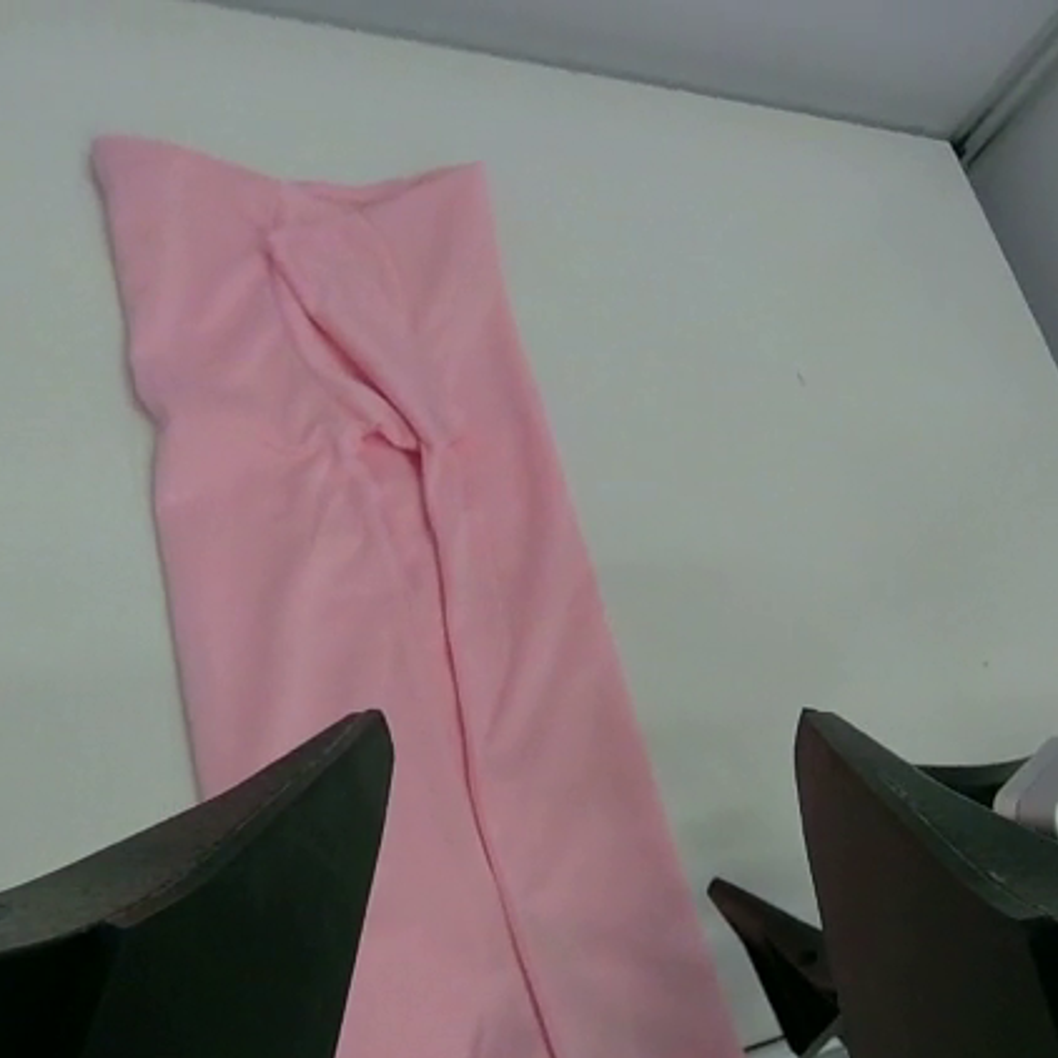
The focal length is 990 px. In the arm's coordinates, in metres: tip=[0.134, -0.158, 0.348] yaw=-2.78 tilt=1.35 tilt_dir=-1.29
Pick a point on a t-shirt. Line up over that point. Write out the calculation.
T-shirt: at (372, 577)
Spot straight below the gripper: (351, 965)
Offset right in the image ≈ -0.010 m (as if seen from straight overhead; perspective puts the point's pixel right of the landing spot)
Offset up in the image ≈ 0.188 m
Image right, in the arm's axes = (cos(yaw), sin(yaw)) = (cos(-2.78), sin(-2.78)) = (-0.935, -0.354)
Image up, in the arm's axes = (-sin(yaw), cos(yaw)) = (0.354, -0.935)
Move = offset right × image right + offset up × image up = -0.010 × (-0.935, -0.354) + 0.188 × (0.354, -0.935) = (0.076, -0.172) m
New position = tip + move = (0.134, -0.158) + (0.076, -0.172) = (0.210, -0.330) m
Length of the move = √(0.076² + (-0.172)²) = 0.188 m
Already lined up (within 0.02 m)? 0.188 ≥ 0.02, so no
